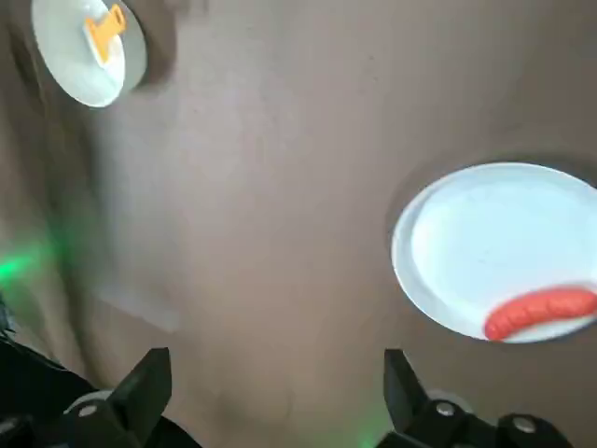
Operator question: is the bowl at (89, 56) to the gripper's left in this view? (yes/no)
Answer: yes
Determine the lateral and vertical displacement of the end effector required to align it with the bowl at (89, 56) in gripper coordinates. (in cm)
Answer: left by 23.2 centimeters / up by 21.6 centimeters
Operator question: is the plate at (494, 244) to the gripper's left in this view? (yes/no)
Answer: no
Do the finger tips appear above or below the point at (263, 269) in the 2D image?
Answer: below
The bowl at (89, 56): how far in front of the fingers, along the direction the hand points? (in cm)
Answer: 27.8 centimeters
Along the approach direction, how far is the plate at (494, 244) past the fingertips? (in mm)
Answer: 174 millimeters
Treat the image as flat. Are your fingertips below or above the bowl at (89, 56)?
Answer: below
